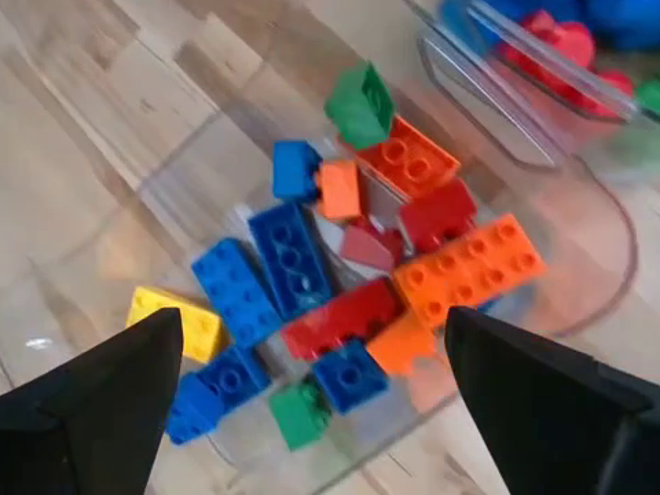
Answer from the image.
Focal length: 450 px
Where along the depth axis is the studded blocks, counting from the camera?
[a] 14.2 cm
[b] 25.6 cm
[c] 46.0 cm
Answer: [b]
